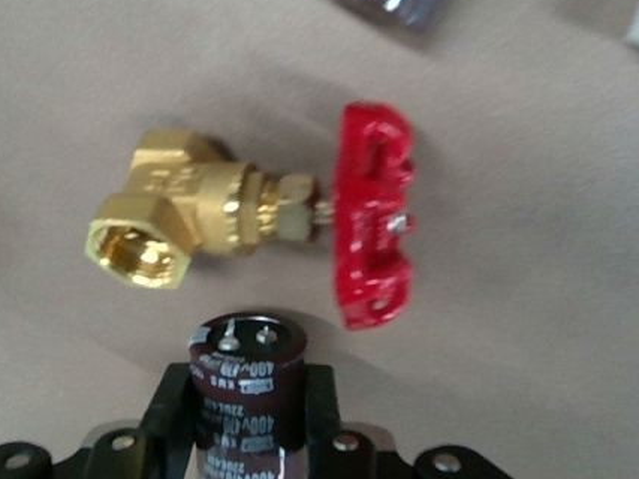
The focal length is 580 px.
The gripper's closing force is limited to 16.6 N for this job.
1. For the spot at (433, 327) and the brass valve @ (252, 225), which is farther from the camera? Return JSON.
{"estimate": "spot at (433, 327)"}
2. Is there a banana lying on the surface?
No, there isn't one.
3. Looking at this photo, what's the depth of the capacitor @ (246, 410), in inches? Return JSON.
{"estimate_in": 5.7}
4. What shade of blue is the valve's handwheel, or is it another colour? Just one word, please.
Red
5. Compute the depth of the spot at (303, 334) in camera coordinates. I need it in inches. Return JSON.
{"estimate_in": 6.3}
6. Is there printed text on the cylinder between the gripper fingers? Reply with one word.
Yes
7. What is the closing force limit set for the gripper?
The closing force limit is 16.6 N.
8. closest to cam between the spot at (307, 71) and the spot at (356, 119)? Return JSON.
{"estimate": "spot at (356, 119)"}
